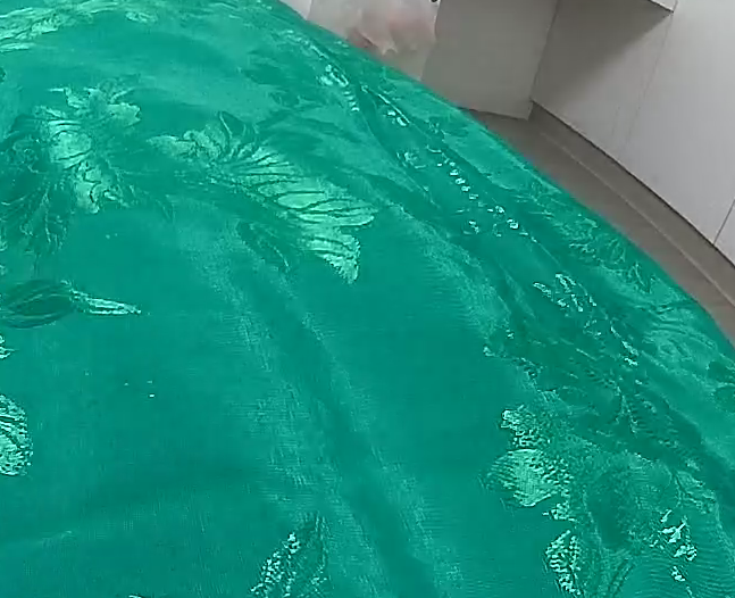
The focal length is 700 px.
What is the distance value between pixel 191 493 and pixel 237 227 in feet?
0.280

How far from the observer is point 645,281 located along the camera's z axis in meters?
0.230

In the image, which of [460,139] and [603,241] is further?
[460,139]

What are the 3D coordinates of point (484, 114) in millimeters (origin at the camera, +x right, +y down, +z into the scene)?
(430, -661, 2417)

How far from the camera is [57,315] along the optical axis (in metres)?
0.143

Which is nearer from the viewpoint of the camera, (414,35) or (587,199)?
(414,35)

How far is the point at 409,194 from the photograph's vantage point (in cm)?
21.8

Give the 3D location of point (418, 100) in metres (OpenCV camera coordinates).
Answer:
(0.029, -0.099, 0.342)

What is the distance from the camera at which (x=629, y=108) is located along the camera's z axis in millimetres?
2083

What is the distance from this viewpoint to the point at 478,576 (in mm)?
114

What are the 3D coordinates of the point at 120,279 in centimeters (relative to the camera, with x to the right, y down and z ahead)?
(-5.7, -0.6, 15.7)

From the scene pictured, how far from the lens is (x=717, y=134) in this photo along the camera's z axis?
178.6 centimetres

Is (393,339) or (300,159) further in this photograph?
(300,159)

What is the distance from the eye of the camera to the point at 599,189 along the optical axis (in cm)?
214.2

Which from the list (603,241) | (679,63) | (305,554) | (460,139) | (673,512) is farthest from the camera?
(679,63)

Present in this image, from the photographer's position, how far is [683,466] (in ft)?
0.508

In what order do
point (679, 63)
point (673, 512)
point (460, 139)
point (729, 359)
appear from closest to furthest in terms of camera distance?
point (673, 512) → point (729, 359) → point (460, 139) → point (679, 63)

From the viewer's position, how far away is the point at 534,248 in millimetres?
222

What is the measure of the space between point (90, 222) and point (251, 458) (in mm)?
87

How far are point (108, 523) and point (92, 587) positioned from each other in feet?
0.041

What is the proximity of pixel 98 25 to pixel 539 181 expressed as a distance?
0.694 feet

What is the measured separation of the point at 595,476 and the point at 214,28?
0.270 m

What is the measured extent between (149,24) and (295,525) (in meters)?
0.278
